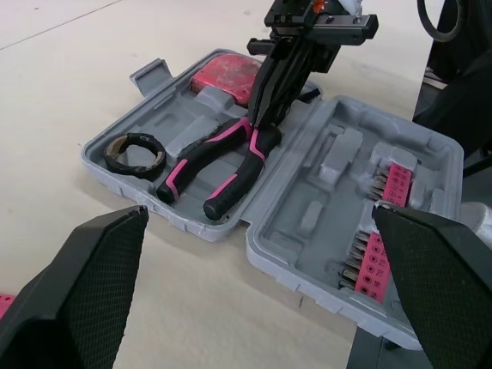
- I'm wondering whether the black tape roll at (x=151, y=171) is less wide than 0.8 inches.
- no
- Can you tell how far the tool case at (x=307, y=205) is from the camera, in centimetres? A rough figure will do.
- 24 centimetres, roughly.
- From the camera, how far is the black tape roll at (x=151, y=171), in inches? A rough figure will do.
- I'd estimate 9 inches.
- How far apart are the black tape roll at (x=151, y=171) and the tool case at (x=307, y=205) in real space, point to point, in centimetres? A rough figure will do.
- They're about 11 centimetres apart.
